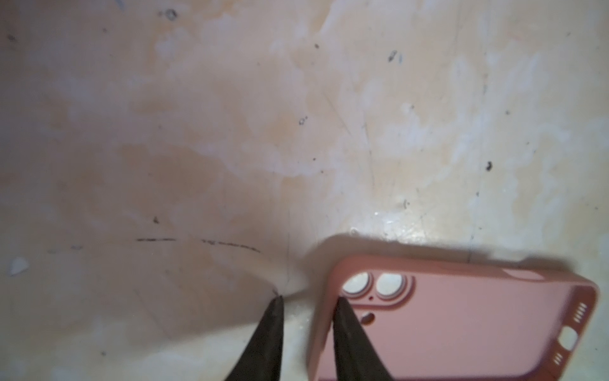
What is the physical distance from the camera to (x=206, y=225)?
0.084 metres

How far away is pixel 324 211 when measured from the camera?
9.1 cm

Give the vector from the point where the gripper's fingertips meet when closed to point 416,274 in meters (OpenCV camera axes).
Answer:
(0.049, -0.015, 0.002)

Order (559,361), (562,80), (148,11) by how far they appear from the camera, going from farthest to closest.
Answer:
1. (559,361)
2. (562,80)
3. (148,11)

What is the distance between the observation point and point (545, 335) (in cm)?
12.7

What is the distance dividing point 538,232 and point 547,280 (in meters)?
0.024

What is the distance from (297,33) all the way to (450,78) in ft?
0.204

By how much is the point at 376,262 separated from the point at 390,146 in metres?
0.048

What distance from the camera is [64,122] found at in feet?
0.231

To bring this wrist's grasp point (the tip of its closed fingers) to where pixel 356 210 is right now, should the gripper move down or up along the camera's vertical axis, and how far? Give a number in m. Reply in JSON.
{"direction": "up", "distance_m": 0.042}

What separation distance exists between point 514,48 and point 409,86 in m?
0.047

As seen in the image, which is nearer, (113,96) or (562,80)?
(113,96)

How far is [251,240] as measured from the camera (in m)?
0.089

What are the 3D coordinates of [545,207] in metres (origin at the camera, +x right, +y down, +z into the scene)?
(0.119, 0.009, 0.108)

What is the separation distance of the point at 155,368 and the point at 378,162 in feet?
0.423

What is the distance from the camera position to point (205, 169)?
0.080 m

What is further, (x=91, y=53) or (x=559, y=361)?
(x=559, y=361)

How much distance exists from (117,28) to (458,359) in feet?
0.675

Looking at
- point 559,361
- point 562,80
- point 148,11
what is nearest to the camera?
point 148,11

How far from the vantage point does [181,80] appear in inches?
2.86

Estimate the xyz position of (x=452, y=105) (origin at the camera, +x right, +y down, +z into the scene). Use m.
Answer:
(0.059, -0.032, 0.089)

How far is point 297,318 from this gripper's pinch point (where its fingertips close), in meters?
0.010

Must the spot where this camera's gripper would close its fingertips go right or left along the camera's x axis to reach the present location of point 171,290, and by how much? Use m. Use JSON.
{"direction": "left", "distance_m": 0.056}

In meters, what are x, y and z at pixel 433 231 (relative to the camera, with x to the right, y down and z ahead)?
(0.058, 0.019, 0.101)

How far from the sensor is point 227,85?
75 millimetres

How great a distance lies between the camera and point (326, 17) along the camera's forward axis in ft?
0.246

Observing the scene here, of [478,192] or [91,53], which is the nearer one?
[91,53]
